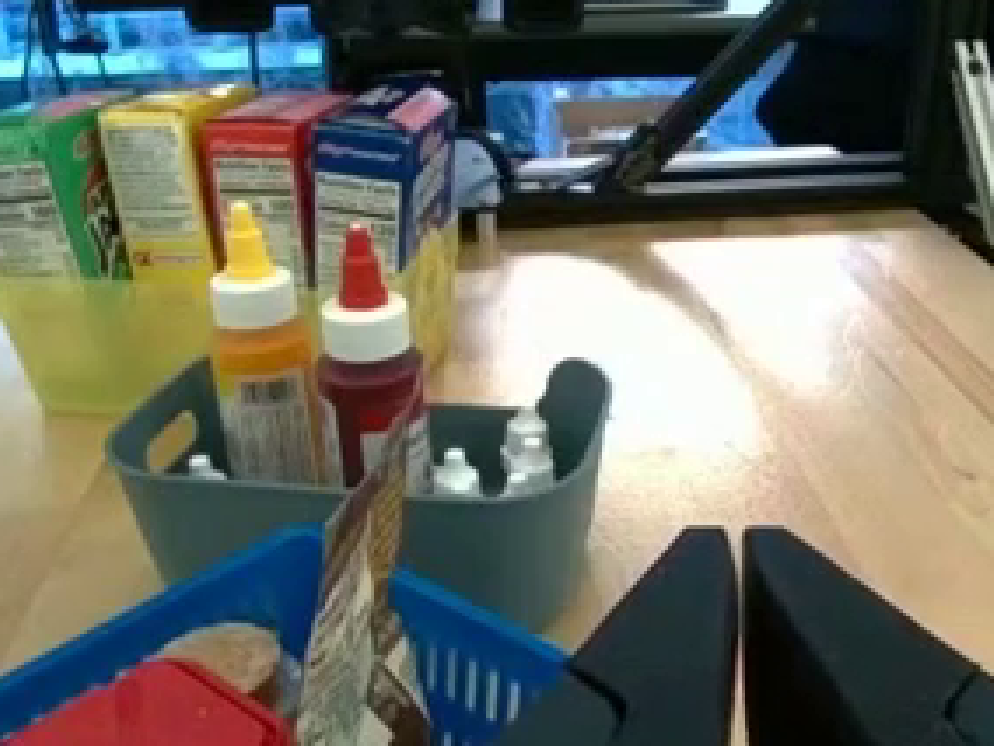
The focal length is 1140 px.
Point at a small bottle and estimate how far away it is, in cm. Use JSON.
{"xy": [376, 365], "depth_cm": 35.5}
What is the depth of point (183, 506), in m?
0.343
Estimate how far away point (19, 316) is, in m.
0.491
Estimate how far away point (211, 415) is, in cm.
41.5
